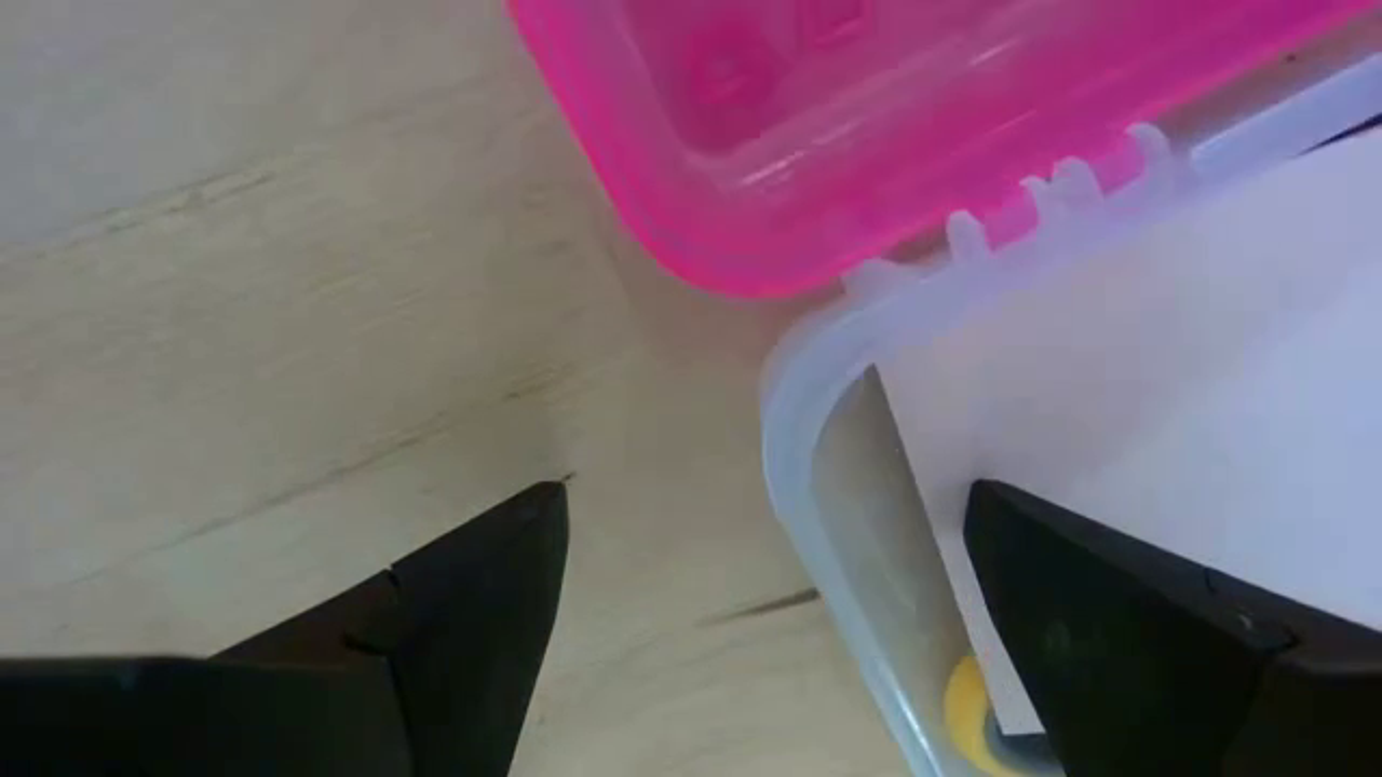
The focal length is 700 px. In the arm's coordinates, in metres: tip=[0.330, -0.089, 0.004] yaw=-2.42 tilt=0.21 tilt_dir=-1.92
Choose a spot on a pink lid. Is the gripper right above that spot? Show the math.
Pink lid: at (793, 126)
Where the gripper would land: (742, 487)
Gap right in the image ≈ 0.005 m
Gap up in the image ≈ 0.058 m
Image right, in the arm's axes = (cos(yaw), sin(yaw)) = (cos(-2.42), sin(-2.42)) = (-0.751, -0.661)
Image up, in the arm's axes = (-sin(yaw), cos(yaw)) = (0.661, -0.751)
Move = gap right * image right + gap up * image up = 0.005 * (-0.751, -0.661) + 0.058 * (0.661, -0.751) = (0.035, -0.047) m
New position = tip + move = (0.330, -0.089) + (0.035, -0.047) = (0.365, -0.136) m
Distance to move = sqrt(0.035^2 + (-0.047)^2) = 0.059 m
Lined up (within 0.02 m)? 0.059 >= 0.02, so no
